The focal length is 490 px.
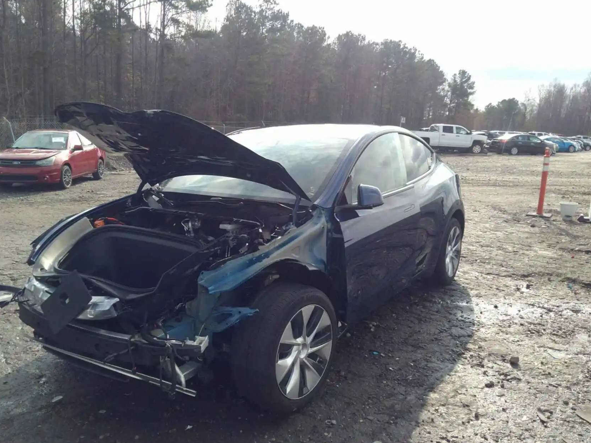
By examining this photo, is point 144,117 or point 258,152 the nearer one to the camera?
point 144,117

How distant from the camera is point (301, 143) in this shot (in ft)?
13.6

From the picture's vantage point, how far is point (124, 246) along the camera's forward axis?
3.33 metres

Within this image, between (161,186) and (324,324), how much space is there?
6.48 feet

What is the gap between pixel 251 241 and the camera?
3.04 m

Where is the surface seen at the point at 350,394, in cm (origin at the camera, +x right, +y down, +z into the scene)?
(36, 114, 317)

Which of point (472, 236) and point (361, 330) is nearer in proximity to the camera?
point (361, 330)

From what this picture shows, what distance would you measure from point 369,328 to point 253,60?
44.4 metres

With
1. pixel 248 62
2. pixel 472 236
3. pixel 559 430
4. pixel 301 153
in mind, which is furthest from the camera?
pixel 248 62

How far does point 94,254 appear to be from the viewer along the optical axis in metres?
3.33

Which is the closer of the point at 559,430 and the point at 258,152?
the point at 559,430

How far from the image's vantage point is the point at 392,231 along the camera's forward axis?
3.88 m

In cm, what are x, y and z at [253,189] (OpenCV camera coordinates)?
(-32, -24, 369)

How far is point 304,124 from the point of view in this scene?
4.66 metres

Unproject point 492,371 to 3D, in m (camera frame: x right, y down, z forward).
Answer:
(1.43, 1.09, 3.55)

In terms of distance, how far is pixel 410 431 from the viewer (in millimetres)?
2828

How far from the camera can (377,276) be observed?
12.2 ft

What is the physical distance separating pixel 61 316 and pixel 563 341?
150 inches

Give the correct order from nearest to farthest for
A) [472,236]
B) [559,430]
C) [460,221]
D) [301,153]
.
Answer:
[559,430], [301,153], [460,221], [472,236]

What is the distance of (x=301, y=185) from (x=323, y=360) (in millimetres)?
1242

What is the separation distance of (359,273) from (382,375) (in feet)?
2.41

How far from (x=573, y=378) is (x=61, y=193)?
11410mm

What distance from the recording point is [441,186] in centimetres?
491
